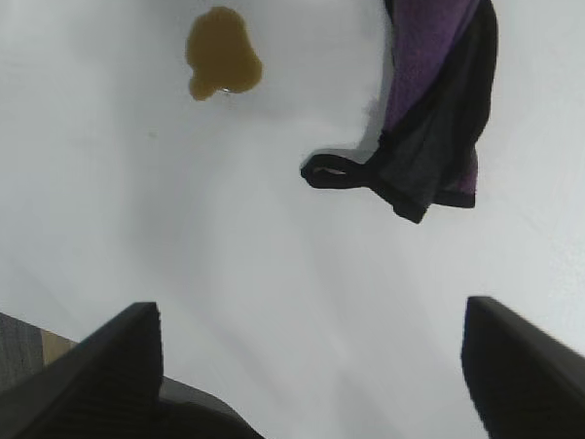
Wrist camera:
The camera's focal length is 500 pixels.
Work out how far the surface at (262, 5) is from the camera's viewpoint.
about 26.3 cm
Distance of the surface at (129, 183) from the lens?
about 32.4 cm
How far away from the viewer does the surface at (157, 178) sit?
about 31.7 cm
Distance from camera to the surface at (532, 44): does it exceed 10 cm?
yes
